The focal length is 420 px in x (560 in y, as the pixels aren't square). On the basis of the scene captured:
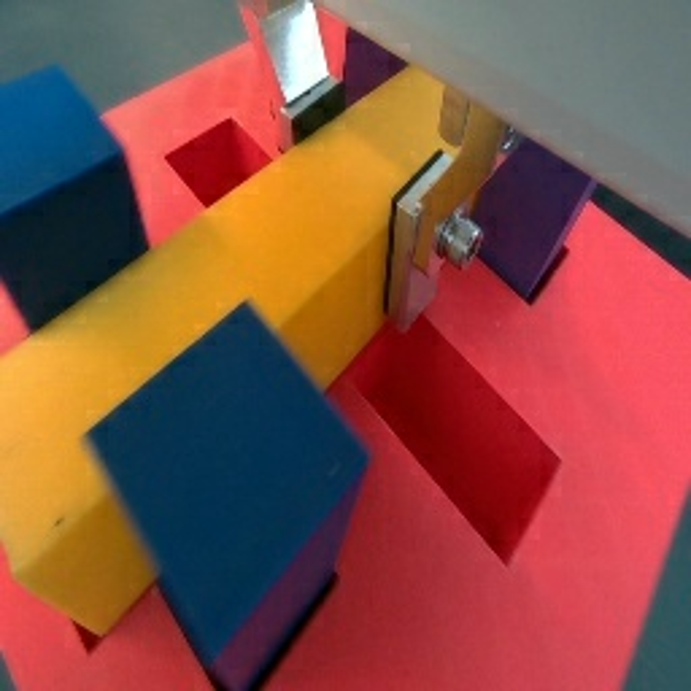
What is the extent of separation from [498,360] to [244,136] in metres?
0.126

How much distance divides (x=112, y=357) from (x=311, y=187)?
0.060m

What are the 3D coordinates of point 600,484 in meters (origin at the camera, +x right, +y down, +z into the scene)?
(0.080, 0.032, 0.128)

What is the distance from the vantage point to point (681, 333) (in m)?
0.159

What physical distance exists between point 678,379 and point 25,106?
20.0cm

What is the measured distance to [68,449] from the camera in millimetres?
76

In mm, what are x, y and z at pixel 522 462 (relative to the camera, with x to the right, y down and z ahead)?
(63, 30, 144)

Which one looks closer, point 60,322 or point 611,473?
point 60,322

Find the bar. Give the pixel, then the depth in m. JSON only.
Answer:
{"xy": [238, 249], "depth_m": 0.103}

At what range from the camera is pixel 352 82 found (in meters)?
0.172

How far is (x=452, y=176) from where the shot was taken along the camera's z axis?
111 mm

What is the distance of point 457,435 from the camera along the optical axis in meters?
0.164

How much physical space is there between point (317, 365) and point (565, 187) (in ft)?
0.286

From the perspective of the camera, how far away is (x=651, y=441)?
5.37 inches

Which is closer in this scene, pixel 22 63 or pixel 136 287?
pixel 136 287

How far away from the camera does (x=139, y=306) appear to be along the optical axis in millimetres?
92

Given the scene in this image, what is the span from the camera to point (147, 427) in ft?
0.202

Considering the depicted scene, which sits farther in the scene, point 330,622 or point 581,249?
point 581,249
